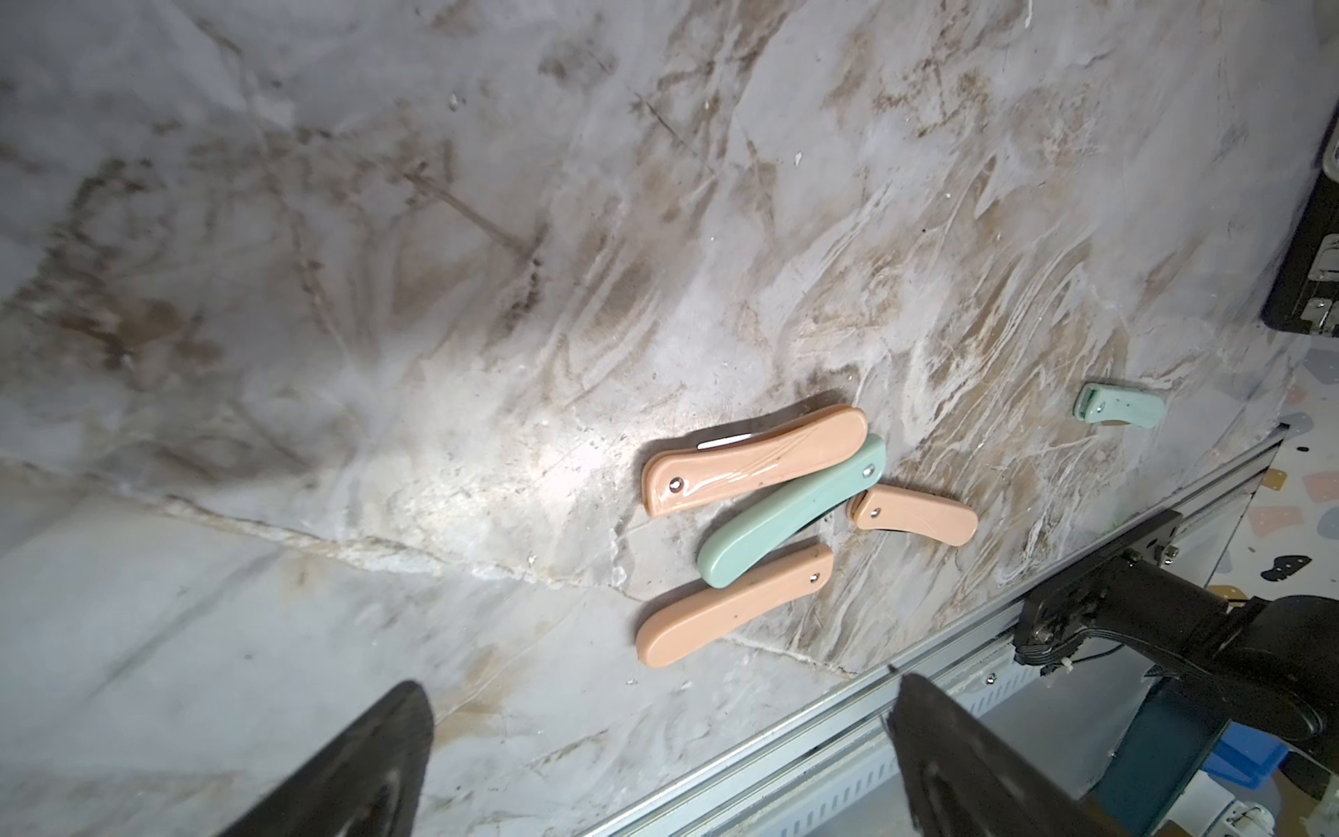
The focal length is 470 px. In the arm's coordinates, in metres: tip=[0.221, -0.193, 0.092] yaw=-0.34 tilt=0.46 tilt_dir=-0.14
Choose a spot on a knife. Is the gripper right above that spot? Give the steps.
Knife: at (811, 495)
Going straight down, the gripper lands at: (559, 509)
Error right in the picture ~ 0.104 m
Error up in the picture ~ -0.014 m (measured parallel to the ground, though from here the point appears above the landing spot)
Picture right, in the arm's axes = (cos(yaw), sin(yaw)) = (cos(-0.34), sin(-0.34)) = (0.943, -0.333)
Picture up, in the arm's axes = (-sin(yaw), cos(yaw)) = (0.333, 0.943)
Move = error right * picture right + error up * picture up = 0.104 * (0.943, -0.333) + (-0.014) * (0.333, 0.943) = (0.093, -0.048) m
New position = tip + move = (0.221, -0.193) + (0.093, -0.048) = (0.314, -0.241) m
Distance to move = sqrt(0.093**2 + (-0.048)**2) = 0.105 m
Lined up (within 0.02 m)? 0.105 >= 0.02, so no
